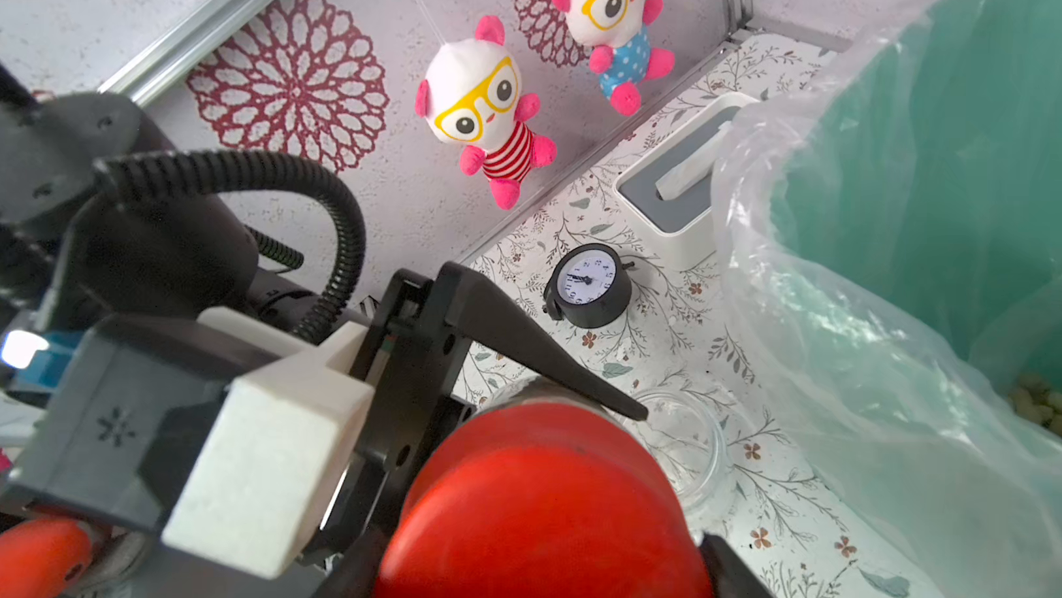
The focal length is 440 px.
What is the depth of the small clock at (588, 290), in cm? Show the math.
True size ≈ 9.4 cm
Edges: (578, 326), (602, 244)
Apparent size = √((602 - 578)² + (326 - 244)²) = 85 px
Depth = focal length · true size / apparent size = 440 · 9.4 / 85 = 48.7 cm
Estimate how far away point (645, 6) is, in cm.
58.0
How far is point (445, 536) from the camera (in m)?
0.073
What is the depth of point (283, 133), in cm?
54.5
